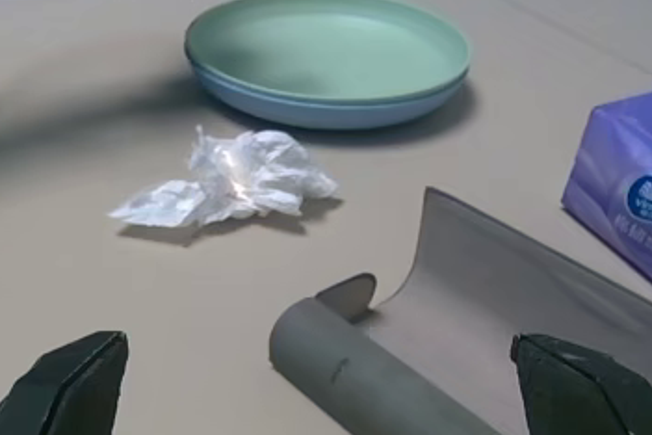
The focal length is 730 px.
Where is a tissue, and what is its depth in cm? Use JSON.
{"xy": [247, 175], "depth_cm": 35.7}
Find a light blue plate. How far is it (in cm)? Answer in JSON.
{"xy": [322, 60], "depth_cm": 51.3}
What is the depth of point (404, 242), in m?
0.354
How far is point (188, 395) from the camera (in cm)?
26.8
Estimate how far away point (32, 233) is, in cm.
34.3
